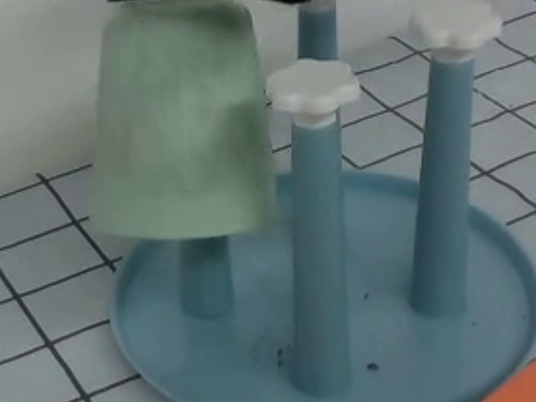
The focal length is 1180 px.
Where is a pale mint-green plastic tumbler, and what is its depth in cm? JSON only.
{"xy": [183, 121], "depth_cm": 46.6}
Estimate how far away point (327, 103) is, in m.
0.414
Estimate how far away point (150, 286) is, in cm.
57.8
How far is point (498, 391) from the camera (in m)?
0.437
